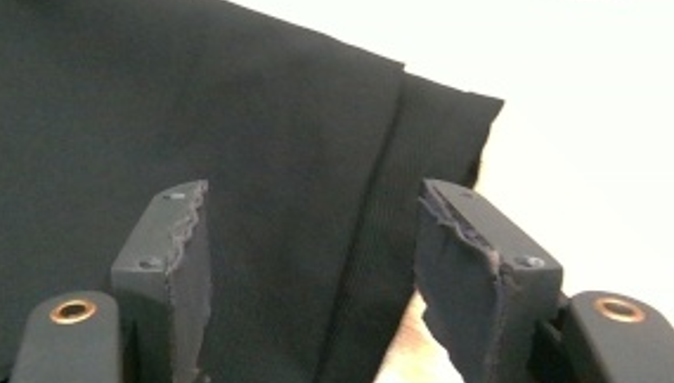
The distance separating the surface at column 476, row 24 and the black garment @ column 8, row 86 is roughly 16cm.
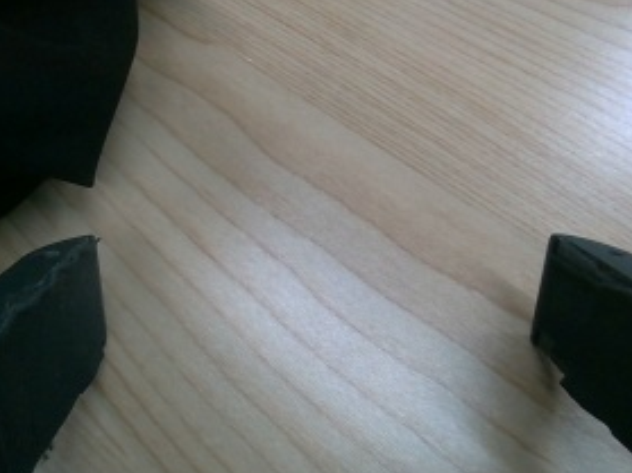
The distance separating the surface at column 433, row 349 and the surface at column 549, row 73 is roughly 9cm.
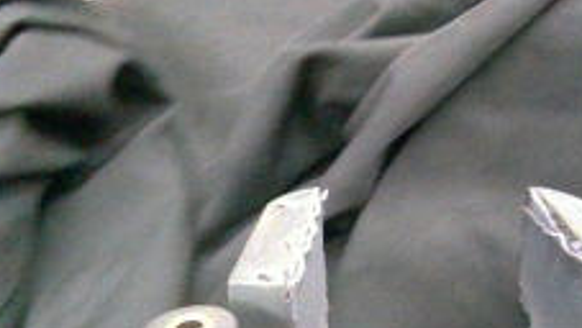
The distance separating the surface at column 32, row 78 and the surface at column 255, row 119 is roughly 7cm.
